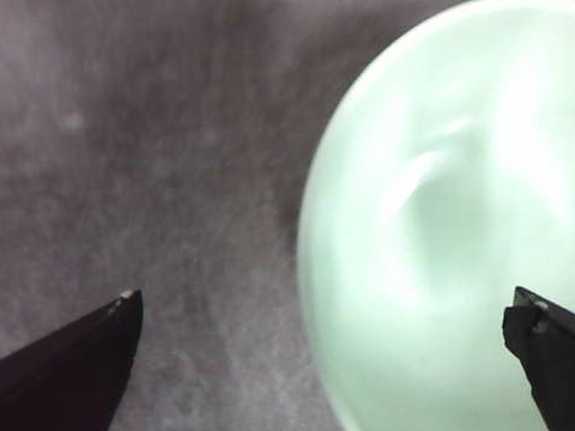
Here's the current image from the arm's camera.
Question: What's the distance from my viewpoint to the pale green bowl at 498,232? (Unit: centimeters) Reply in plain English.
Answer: In this image, the depth of the pale green bowl at 498,232 is roughly 19.6 centimeters.

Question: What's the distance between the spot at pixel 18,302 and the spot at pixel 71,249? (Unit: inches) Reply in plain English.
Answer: The segment joining the spot at pixel 18,302 and the spot at pixel 71,249 has a length of 0.8 inches.

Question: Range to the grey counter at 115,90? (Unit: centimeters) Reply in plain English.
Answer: In this image, the depth of the grey counter at 115,90 is roughly 18.1 centimeters.

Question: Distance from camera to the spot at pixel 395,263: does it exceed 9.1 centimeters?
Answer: yes

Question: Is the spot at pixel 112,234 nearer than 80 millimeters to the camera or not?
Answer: no

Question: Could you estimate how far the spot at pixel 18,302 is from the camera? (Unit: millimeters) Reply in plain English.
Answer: The spot at pixel 18,302 sits 170 millimeters from the camera.

